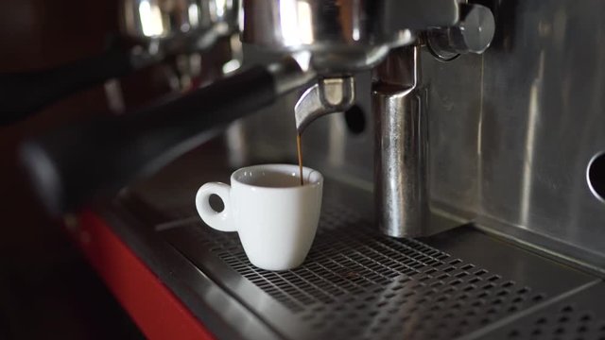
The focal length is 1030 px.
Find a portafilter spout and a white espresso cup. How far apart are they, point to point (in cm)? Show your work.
Portafilter spout: pixel (324, 100), depth: about 60.1 cm
White espresso cup: pixel (267, 212), depth: about 62.1 cm
Offset across the image: about 7.4 cm
Depth offset = 62.1 - 60.1 = 2.0 cm
Straight-line distance = sqrt(offset across the image^2 + depth offset^2) = sqrt(7.4^2 + 2.0^2) = 7.7 cm
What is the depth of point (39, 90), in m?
0.704
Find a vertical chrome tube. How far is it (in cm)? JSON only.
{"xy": [400, 144], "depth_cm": 65.6}
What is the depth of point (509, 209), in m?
0.688
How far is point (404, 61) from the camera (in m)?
0.643
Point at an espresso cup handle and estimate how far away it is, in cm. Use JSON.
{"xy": [210, 212], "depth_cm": 66.6}
